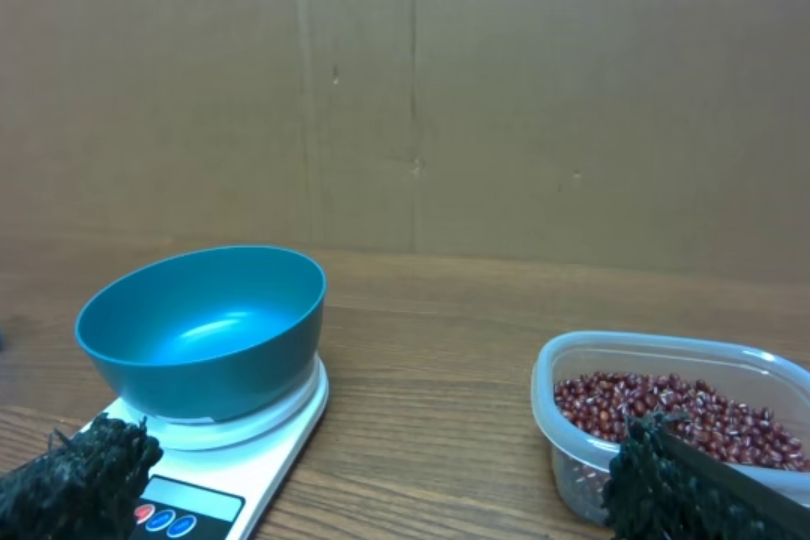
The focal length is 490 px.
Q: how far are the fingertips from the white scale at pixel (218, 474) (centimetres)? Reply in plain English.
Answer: The Euclidean distance from the gripper fingertips to the white scale at pixel (218, 474) is 24.6 centimetres.
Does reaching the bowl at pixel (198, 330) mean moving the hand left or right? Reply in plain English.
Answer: Horizontally, the bowl at pixel (198, 330) is offset from the gripper to the left.
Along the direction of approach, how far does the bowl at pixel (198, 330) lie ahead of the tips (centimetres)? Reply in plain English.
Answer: Along the tool axis, the bowl at pixel (198, 330) sits beyond the tool tip by 27.5 centimetres.
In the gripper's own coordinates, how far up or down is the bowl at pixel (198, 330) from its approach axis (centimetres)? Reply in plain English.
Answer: In the gripper's own frame, the vertical correction needed to align with the bowl at pixel (198, 330) is 14.5 centimetres down.
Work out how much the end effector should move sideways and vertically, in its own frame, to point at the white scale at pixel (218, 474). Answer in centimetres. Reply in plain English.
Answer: In the tool frame, pointing the fingers straight at the white scale at pixel (218, 474) calls for a shift of 10.4 centimetres to the left and 16.8 centimetres down.
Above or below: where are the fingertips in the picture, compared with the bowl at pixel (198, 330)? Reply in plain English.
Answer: In the picture, the fingertips are below the bowl at pixel (198, 330).
